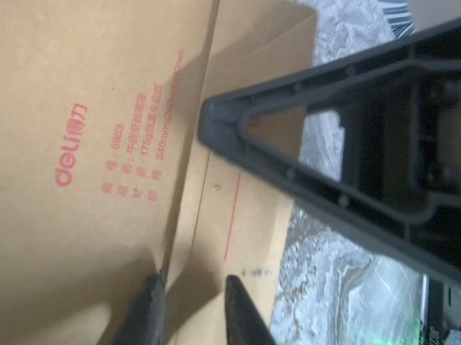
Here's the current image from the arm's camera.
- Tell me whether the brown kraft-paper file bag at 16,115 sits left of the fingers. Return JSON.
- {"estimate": true}
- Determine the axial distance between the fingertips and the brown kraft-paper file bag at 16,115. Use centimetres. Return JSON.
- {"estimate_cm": 1}
